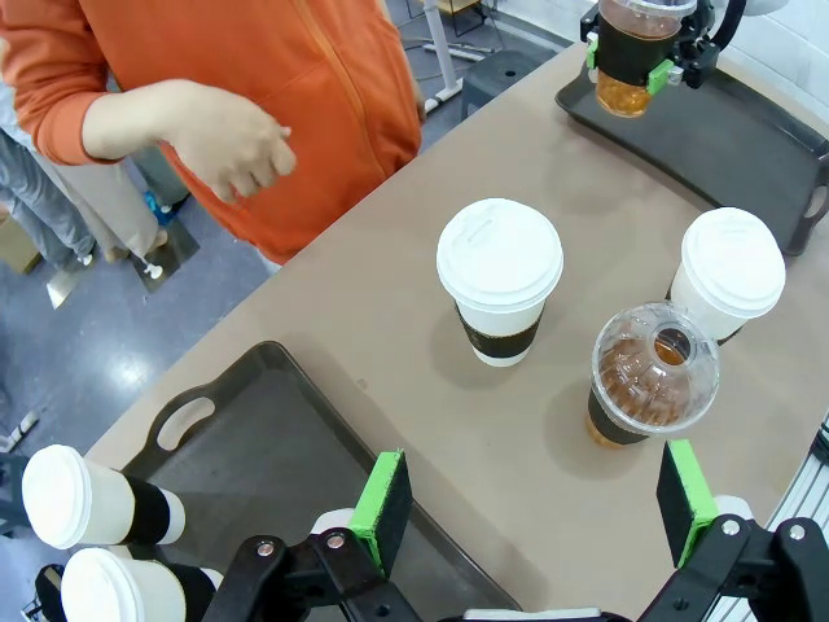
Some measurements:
Input: If the cup were turned to face away from the white lid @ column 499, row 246, which way would it face in the image, left or right?
Output: left
Input: Would pulling the cup toward the white lid mean dragging it to the right in the image?
Output: yes
